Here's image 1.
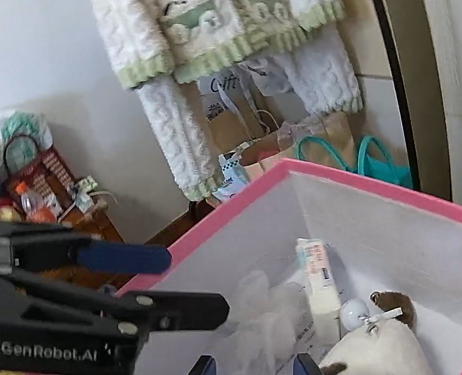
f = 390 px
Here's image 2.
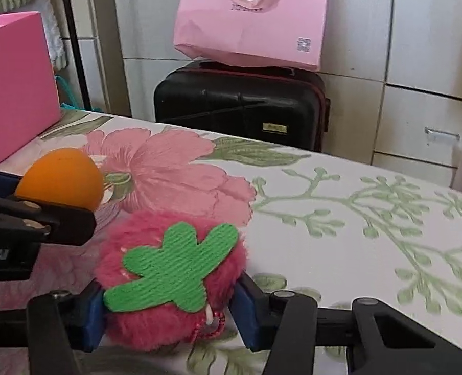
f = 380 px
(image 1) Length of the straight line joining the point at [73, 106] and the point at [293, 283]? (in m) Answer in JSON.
{"result_m": 1.248}

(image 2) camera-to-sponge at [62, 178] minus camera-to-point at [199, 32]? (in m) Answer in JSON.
{"result_m": -0.586}

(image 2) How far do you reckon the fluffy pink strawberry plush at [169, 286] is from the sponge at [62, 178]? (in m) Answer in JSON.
{"result_m": 0.084}

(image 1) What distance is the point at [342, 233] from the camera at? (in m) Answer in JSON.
{"result_m": 0.316}

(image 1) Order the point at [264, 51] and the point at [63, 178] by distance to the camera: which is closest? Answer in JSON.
{"result": "point at [264, 51]"}

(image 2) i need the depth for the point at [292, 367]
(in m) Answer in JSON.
{"result_m": 0.066}

